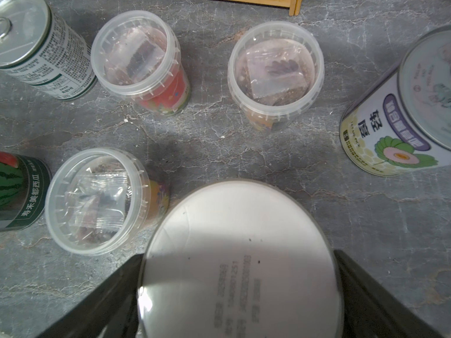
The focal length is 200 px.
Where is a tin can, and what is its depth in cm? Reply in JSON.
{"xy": [25, 42], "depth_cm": 17.7}
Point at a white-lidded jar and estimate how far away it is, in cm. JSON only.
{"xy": [277, 42], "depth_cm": 14.9}
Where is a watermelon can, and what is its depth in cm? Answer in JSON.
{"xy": [4, 181], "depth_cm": 17.2}
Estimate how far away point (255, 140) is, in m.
0.199
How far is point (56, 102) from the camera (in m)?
0.232
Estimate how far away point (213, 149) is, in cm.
20.1
